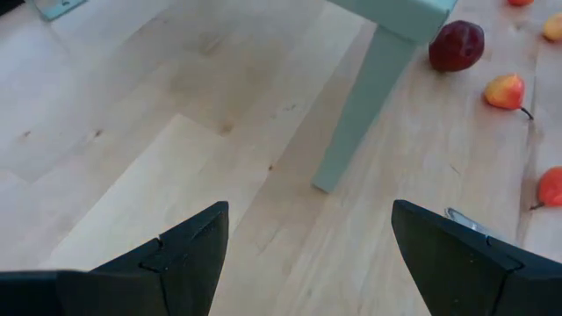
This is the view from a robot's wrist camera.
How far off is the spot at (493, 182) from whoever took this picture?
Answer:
Roughly 23cm from the viewpoint.
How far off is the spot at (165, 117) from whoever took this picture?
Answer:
Roughly 23cm from the viewpoint.
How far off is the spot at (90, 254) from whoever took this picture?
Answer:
Roughly 18cm from the viewpoint.
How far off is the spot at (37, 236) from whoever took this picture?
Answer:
Roughly 18cm from the viewpoint.
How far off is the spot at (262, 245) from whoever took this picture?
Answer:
Roughly 19cm from the viewpoint.
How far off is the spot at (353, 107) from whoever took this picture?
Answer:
Roughly 14cm from the viewpoint.
